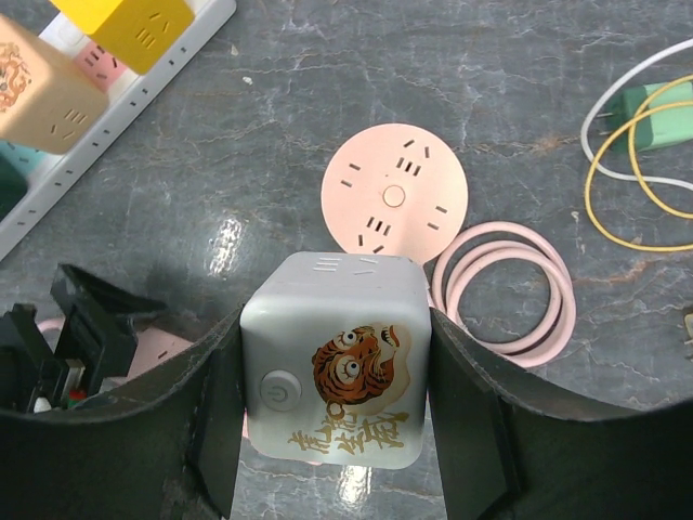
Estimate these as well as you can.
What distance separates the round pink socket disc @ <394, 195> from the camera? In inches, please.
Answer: 11.4 inches
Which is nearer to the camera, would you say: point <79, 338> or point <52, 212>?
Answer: point <79, 338>
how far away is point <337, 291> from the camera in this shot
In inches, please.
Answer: 5.0 inches
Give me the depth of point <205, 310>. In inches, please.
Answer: 12.9 inches
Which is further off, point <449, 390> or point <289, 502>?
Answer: point <289, 502>
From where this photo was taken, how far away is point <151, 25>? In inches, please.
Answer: 10.5 inches
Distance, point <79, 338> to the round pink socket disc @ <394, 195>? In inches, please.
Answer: 8.0 inches
